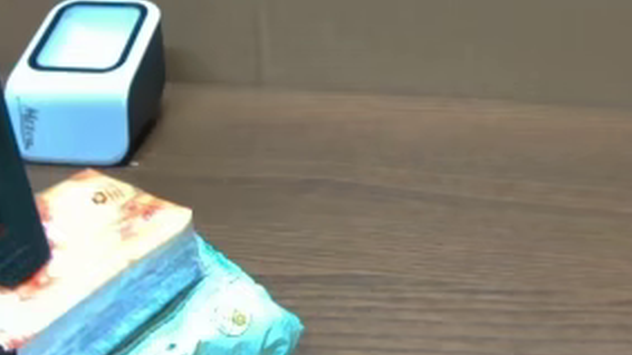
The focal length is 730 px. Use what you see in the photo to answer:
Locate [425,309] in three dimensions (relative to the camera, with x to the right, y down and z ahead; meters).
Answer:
(0.058, 0.069, 0.385)

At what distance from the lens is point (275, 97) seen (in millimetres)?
627

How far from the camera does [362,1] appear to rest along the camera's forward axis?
0.594m

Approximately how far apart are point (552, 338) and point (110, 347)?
0.775 ft

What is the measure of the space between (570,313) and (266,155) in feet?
0.816

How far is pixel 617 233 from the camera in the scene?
0.440 metres

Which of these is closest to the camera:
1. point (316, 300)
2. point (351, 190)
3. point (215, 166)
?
point (316, 300)

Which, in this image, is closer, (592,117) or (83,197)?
(83,197)

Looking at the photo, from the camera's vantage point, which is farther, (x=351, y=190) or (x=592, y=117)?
(x=592, y=117)

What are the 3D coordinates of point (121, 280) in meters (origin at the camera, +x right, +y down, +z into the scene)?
(-0.053, 0.028, 0.206)

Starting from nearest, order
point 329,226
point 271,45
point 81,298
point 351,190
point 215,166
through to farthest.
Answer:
1. point 81,298
2. point 329,226
3. point 351,190
4. point 215,166
5. point 271,45

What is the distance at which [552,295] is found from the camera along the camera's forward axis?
0.390 meters

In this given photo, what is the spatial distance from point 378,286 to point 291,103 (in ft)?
0.830

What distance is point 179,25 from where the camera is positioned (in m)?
0.638

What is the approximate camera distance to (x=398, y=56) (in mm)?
612

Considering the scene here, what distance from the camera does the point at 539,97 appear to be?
0.605m

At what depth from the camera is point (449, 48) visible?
599mm

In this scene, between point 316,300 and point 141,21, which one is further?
point 141,21

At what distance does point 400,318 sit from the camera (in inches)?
14.97

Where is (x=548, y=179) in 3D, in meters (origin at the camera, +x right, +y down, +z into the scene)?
(0.162, 0.001, 0.496)

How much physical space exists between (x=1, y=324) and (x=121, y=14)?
0.403m

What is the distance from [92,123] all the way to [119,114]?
0.067 ft

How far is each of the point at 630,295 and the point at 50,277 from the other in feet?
1.006
